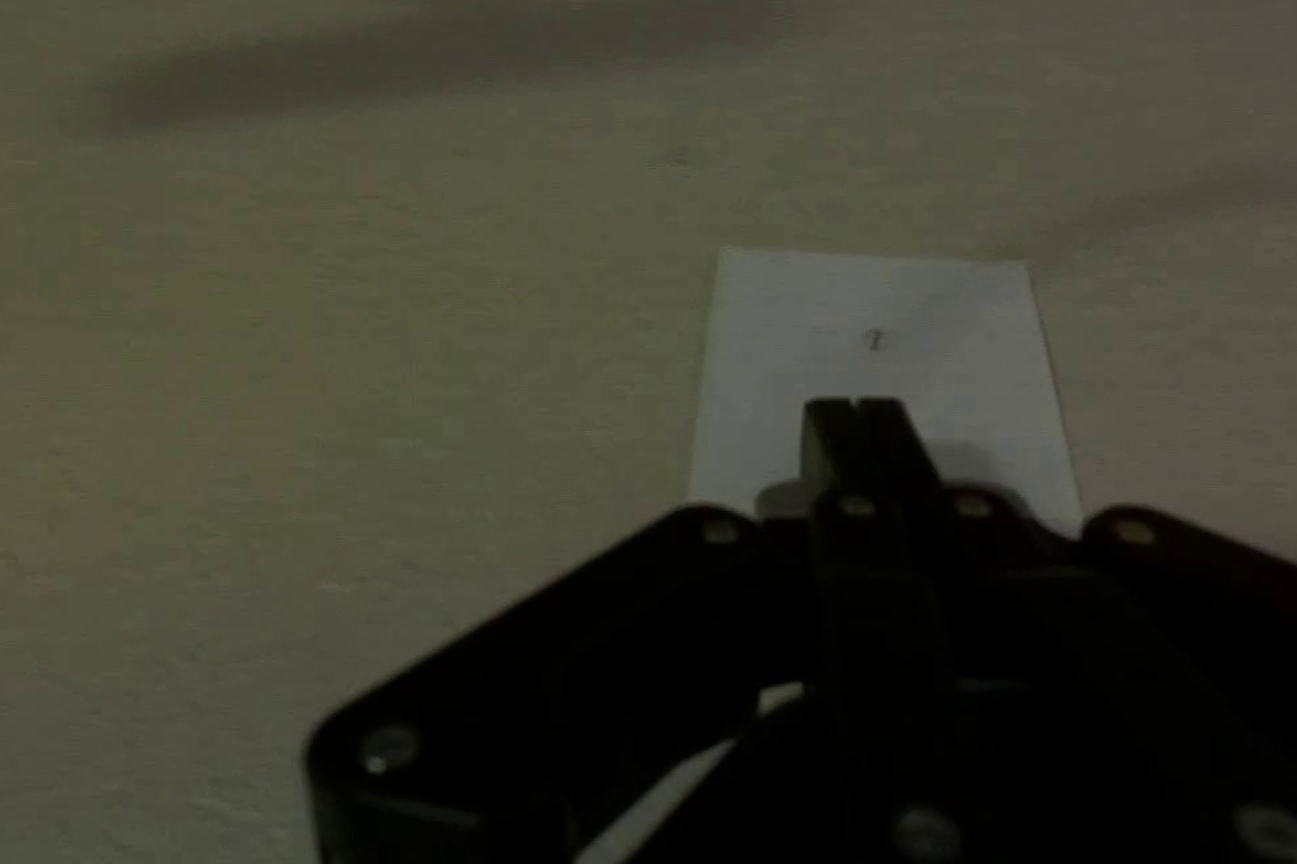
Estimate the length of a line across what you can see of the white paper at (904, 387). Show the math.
Real span ≈ 8.2 cm
Opposite edges: (701, 375), (1059, 397)
Span in the image = √((1059 − 701)² + (397 − 375)²) = 359 px
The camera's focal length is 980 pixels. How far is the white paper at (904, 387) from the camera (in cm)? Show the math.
Depth = focal length × real span / span in the image = 980 × 8.2 / 359 = 22.4 cm
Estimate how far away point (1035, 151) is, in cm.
28.6
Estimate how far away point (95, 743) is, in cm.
17.6
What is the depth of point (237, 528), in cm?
20.6
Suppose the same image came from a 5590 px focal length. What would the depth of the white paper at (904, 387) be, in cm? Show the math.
Depth = focal length × real span / span in the image = 5590 × 8.2 / 359 = 127.7 cm
